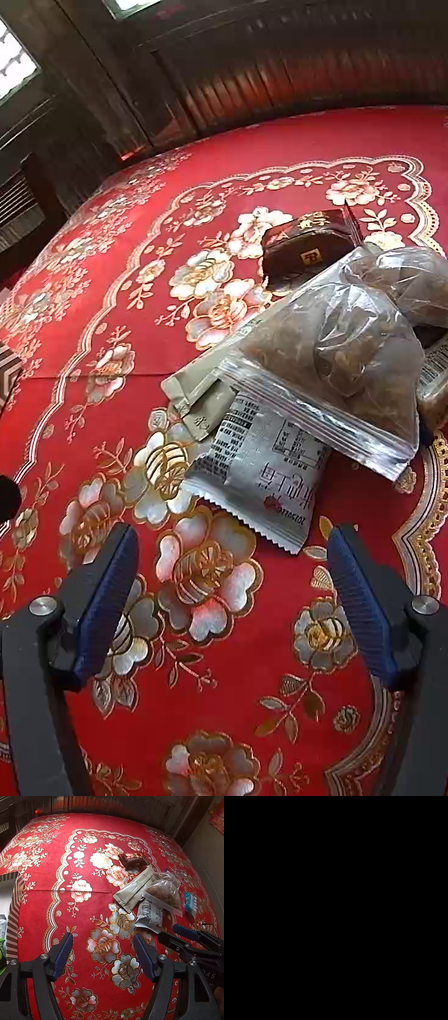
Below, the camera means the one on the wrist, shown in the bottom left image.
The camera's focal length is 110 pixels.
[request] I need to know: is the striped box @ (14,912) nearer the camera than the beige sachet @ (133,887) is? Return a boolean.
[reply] True
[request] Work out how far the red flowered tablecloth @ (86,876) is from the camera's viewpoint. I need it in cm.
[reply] 23.3 centimetres.
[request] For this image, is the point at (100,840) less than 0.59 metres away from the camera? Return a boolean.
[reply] True
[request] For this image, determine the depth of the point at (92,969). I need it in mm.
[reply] 159 millimetres.
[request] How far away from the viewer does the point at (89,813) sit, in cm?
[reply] 42.4 centimetres.
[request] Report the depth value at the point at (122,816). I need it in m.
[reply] 0.502 metres.
